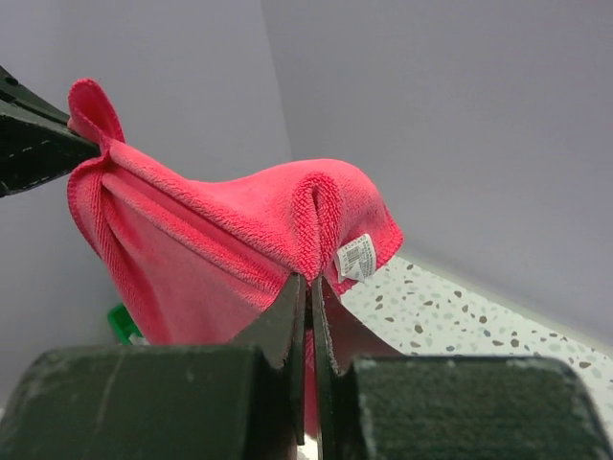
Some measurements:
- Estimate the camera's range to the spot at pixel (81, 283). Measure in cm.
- 80.2 centimetres
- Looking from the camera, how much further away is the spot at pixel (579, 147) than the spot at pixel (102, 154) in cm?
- 29.0 centimetres
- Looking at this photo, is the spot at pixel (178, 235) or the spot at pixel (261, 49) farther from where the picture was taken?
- the spot at pixel (261, 49)
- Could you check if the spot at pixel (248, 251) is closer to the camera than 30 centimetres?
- yes
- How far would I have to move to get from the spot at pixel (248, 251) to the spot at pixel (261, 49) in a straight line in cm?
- 85.9 centimetres
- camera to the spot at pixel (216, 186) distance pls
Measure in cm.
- 19.2 centimetres
